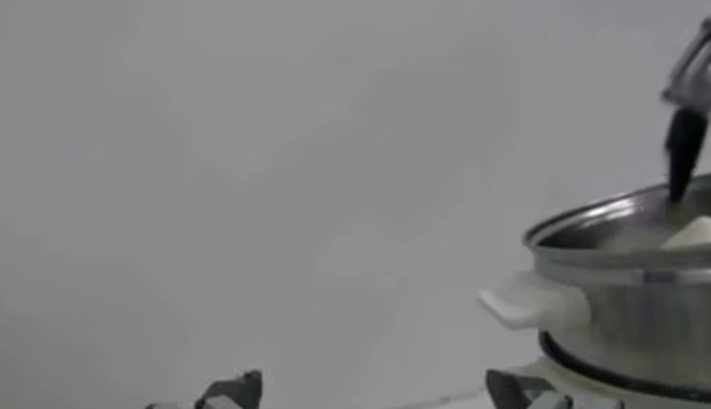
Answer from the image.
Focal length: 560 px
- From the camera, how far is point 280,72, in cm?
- ~66.1cm
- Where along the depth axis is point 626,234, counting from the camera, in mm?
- ~457mm
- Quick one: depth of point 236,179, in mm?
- ~670mm
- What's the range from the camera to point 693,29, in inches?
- ~25.6in
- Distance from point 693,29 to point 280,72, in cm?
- ~46.9cm
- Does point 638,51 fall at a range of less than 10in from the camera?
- no
